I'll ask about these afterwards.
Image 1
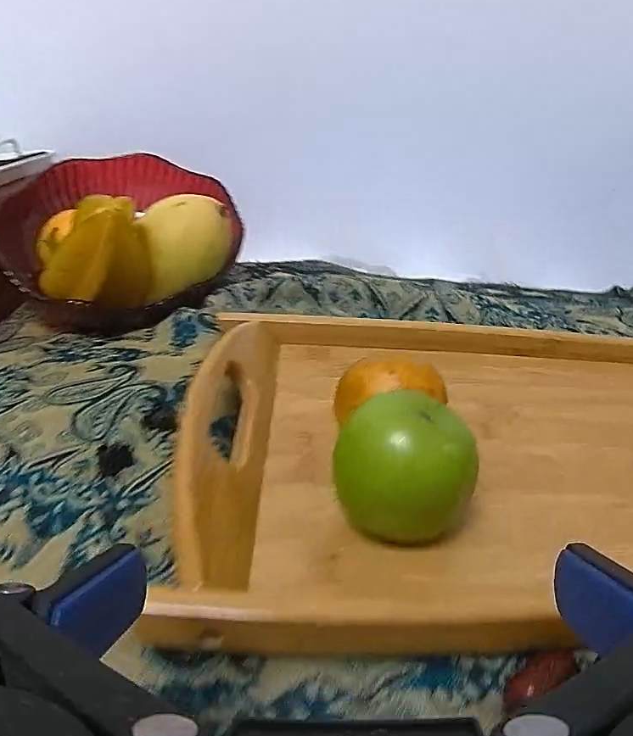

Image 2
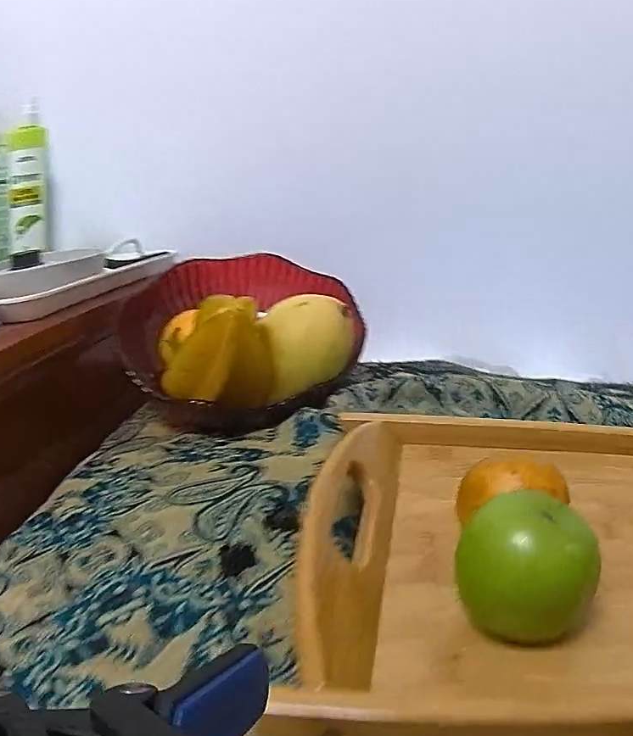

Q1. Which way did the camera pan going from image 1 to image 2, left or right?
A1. left

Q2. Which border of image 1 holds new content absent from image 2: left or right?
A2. right

